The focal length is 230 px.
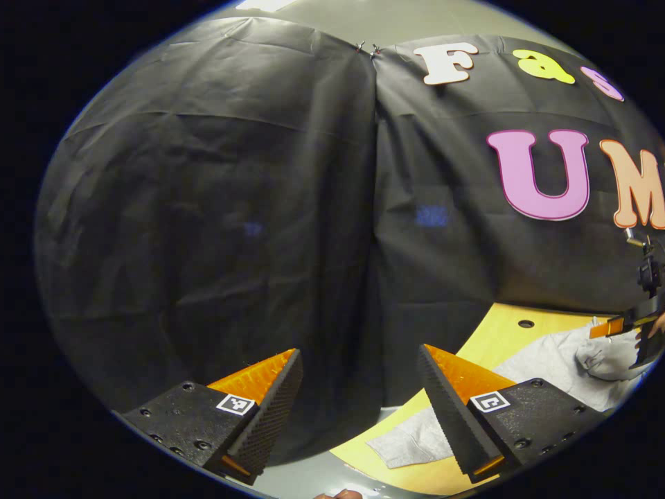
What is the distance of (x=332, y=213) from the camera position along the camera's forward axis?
52.3cm

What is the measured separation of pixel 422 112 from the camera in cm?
58.2

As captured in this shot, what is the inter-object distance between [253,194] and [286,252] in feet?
0.475

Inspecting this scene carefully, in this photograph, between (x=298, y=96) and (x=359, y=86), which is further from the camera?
(x=359, y=86)

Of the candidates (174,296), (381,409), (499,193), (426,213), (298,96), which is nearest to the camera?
(174,296)

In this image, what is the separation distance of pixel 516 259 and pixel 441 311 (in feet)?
1.065

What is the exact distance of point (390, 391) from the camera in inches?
33.20

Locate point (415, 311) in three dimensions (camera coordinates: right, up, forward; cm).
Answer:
(29.0, -25.0, 71.2)

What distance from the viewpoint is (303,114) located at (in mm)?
416

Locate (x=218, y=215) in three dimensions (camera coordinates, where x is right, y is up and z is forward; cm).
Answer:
(-19.1, 6.4, 33.1)

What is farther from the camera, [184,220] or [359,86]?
[359,86]

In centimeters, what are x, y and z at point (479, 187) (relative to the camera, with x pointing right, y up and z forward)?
(44.0, 21.9, 54.1)

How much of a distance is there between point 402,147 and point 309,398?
3.137 feet

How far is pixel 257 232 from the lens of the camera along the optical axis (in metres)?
0.387

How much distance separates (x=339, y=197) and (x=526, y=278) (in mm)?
640

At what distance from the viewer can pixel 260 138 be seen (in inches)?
14.14

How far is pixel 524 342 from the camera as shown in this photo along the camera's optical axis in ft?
1.137

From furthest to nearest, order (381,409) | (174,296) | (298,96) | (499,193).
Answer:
(381,409), (499,193), (298,96), (174,296)

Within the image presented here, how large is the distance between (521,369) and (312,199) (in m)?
0.622

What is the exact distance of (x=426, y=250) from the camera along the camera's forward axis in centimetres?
67.1

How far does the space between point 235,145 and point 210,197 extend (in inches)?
4.54

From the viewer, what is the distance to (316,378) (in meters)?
0.532

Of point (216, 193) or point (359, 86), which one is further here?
point (359, 86)
